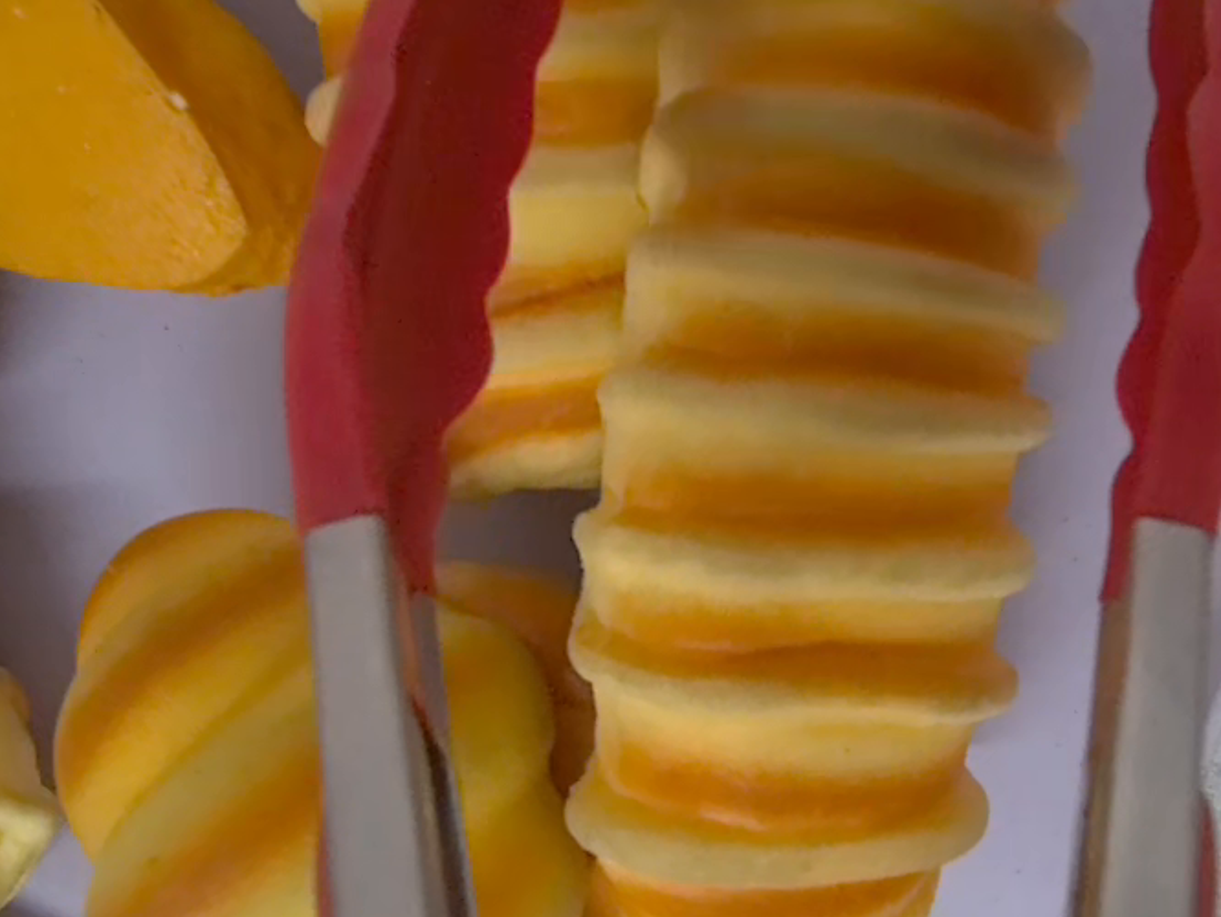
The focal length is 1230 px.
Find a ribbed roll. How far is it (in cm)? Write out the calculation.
Location: (802, 549)
Edges: (621, 358), (1047, 421)
Apparent span = sqrt((1047 - 621)^2 + (421 - 358)^2) = 431 px
Real span ≈ 5.8 cm
Depth = focal length * real span / apparent span = 1230 * 5.8 / 431 = 16.6 cm
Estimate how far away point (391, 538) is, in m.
0.099
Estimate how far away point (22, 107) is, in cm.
18.4
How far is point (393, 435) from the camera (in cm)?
10.3
